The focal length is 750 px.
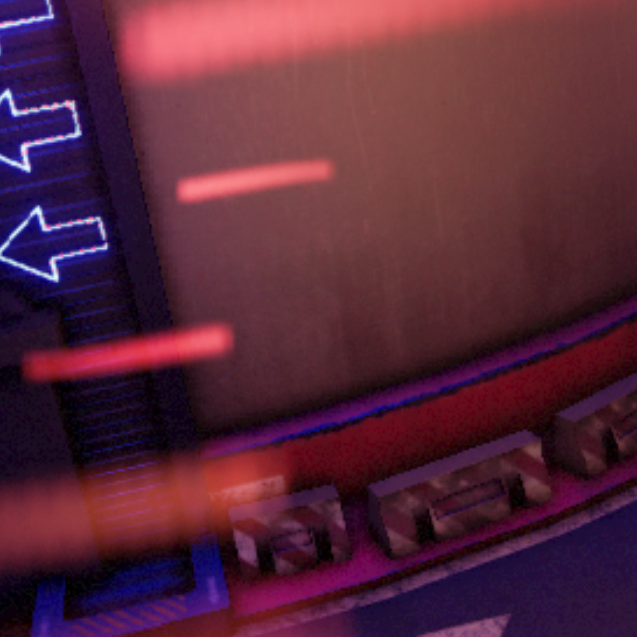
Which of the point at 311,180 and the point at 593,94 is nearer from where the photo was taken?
the point at 311,180

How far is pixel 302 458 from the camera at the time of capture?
11.1 m

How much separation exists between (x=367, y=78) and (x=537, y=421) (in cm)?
609

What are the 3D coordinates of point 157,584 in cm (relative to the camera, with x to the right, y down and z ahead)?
(-223, 354, 1017)

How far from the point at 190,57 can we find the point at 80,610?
7400 mm

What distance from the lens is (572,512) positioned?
11026 millimetres

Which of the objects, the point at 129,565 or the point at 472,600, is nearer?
the point at 472,600

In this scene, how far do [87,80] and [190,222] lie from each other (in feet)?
8.17

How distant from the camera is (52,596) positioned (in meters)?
9.78

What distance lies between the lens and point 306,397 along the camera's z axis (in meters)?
11.4

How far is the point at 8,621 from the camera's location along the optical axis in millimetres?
10013

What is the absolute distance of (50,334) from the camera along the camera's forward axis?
866 centimetres

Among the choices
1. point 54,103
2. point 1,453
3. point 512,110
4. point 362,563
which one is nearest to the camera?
point 54,103

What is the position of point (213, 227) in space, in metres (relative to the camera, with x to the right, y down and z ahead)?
(-1.49, -1.28, 10.12)

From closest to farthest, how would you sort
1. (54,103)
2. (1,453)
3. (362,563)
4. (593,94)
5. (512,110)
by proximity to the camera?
(54,103) → (1,453) → (362,563) → (512,110) → (593,94)

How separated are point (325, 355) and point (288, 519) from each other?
2.46 meters

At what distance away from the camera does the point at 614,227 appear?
13328mm

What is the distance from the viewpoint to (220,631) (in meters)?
9.45

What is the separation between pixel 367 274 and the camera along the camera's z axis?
11.2 meters

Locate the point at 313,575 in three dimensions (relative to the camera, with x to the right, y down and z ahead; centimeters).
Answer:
(-15, 330, 1019)

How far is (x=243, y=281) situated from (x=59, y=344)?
9.36 feet

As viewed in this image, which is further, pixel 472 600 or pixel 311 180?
pixel 311 180

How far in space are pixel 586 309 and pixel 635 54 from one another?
4179mm
